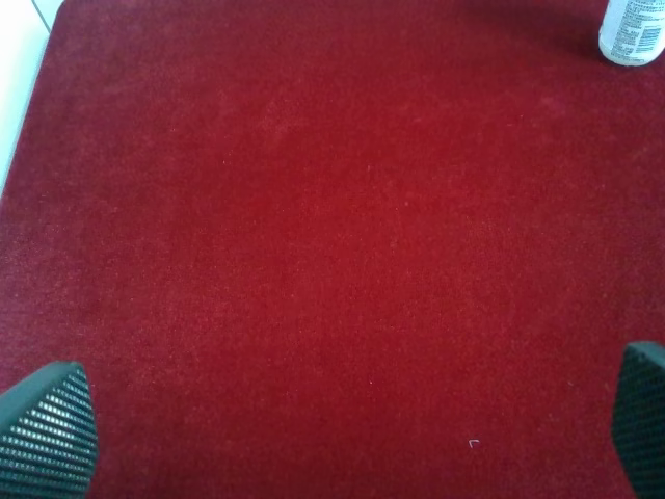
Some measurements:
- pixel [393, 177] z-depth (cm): 45.1
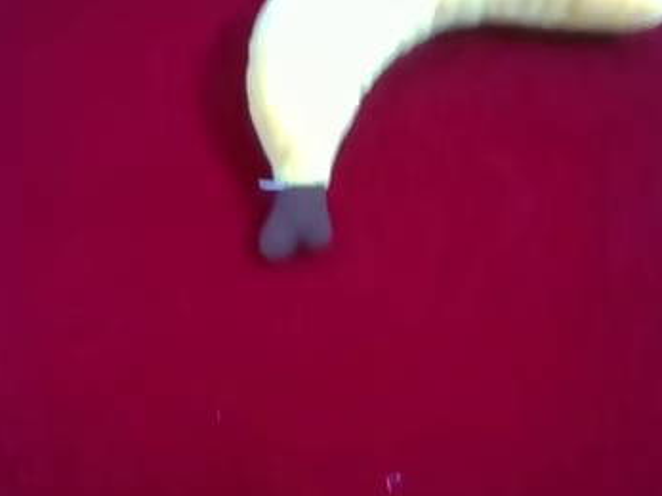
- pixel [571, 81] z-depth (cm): 45.0
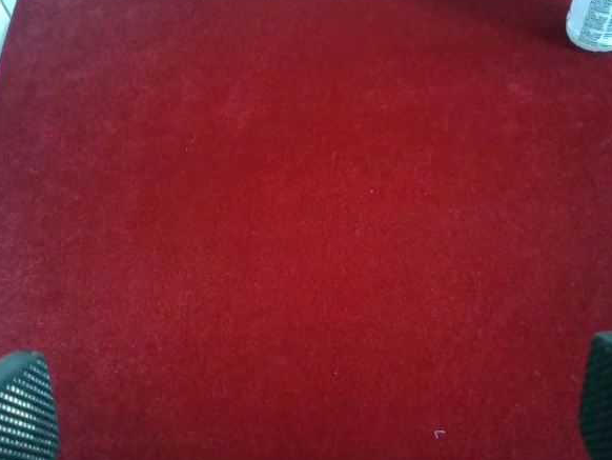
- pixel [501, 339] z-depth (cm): 37.2
